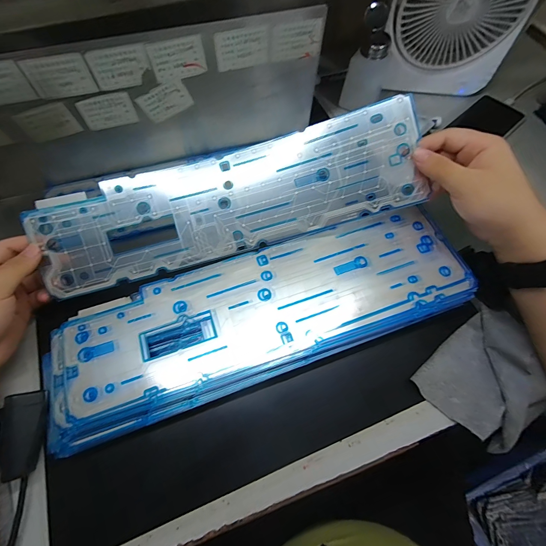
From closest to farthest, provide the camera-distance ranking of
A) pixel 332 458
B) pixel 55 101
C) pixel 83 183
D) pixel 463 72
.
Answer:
pixel 332 458, pixel 55 101, pixel 83 183, pixel 463 72

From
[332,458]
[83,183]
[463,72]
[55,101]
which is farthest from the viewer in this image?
[463,72]

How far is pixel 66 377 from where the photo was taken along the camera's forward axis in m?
0.270

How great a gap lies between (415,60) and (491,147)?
1.021ft

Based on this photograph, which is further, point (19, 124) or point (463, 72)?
point (463, 72)

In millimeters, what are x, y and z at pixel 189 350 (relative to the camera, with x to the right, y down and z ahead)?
(-82, 76, 285)

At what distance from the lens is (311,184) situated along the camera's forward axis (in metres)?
0.325

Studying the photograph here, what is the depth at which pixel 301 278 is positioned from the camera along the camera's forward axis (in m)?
0.320

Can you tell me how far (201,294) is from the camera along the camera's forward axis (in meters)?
0.309

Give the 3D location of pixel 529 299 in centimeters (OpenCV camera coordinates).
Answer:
(25.2, 2.6, 30.0)

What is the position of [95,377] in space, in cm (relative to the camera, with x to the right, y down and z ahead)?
(-16.6, 9.7, 27.0)

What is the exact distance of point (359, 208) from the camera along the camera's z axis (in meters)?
0.323

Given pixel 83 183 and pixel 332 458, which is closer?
pixel 332 458

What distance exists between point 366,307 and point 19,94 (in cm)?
43.1

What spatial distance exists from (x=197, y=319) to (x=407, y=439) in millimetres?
237

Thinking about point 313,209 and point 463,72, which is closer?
point 313,209

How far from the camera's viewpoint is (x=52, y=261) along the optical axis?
30.1cm

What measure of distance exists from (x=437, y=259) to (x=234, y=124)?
0.331 metres

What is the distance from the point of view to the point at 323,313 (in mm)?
305

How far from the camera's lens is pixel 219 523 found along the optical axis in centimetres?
26.1

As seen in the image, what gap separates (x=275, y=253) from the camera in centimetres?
33.1

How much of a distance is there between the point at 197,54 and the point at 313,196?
0.667ft

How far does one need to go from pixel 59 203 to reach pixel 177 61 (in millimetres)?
201
